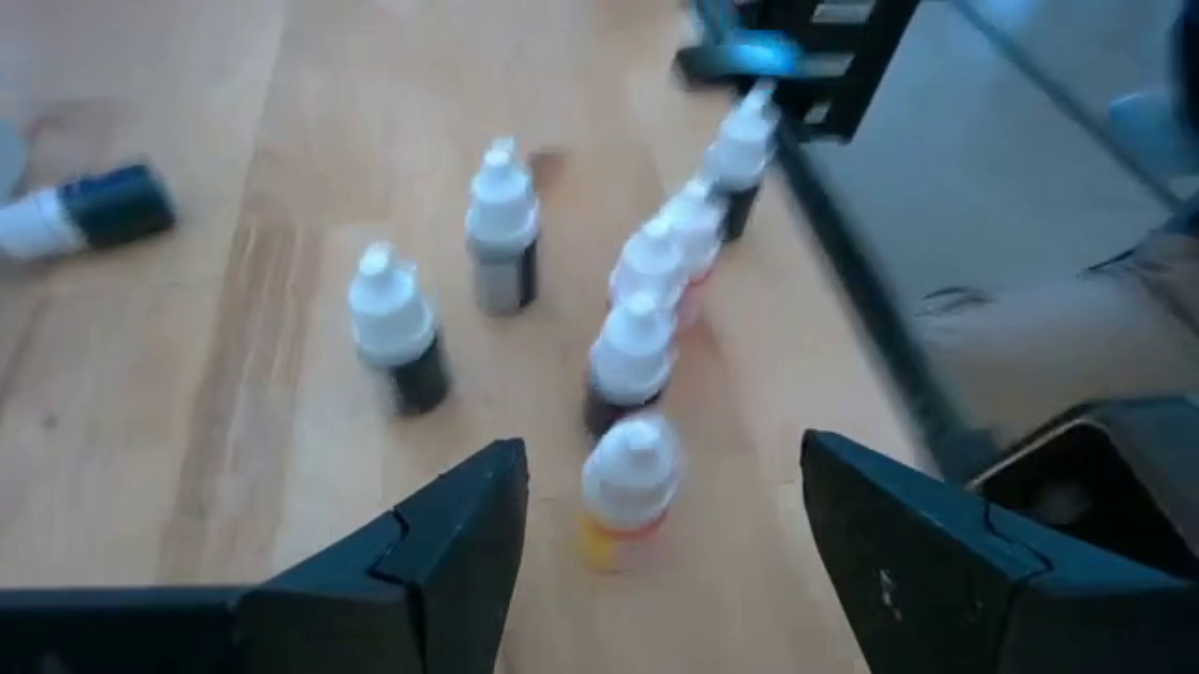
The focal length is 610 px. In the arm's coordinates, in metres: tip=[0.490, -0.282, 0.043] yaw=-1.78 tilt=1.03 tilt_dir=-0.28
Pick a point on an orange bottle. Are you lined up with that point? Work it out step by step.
Orange bottle: pixel (622, 491)
Where the gripper would land, going straight down: (660, 448)
Gap right in the picture ≈ -0.006 m
Gap up in the picture ≈ -0.006 m
Picture right, in the arm's axes = (cos(yaw), sin(yaw)) = (cos(-1.78), sin(-1.78)) = (-0.208, -0.978)
Picture up, in the arm's axes = (-sin(yaw), cos(yaw)) = (0.978, -0.208)
Move = gap right × picture right + gap up × picture up = -0.006 × (-0.208, -0.978) + (-0.006) × (0.978, -0.208) = (-0.005, 0.007) m
New position = tip + move = (0.490, -0.282) + (-0.005, 0.007) = (0.485, -0.275) m
Length of the move = √((-0.005)² + 0.007²) = 0.009 m
Lined up (within 0.02 m)? 0.009 < 0.02, so yes
